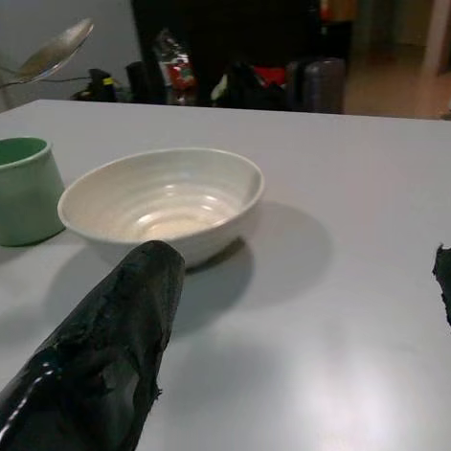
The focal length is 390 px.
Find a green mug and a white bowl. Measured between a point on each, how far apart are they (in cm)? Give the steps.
Green mug: at (19, 177), depth ≈ 33.4 cm
White bowl: at (190, 198), depth ≈ 36.1 cm
Gap in the image plane ≈ 14.2 cm
Depth gap = 36.1 - 33.4 = 2.7 cm
Total distance = √(gap in the image plane² + depth gap²) = √(14.2² + 2.7²) = 14.5 cm
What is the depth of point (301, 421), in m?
0.213
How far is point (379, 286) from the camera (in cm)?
29.7
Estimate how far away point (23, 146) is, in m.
0.379
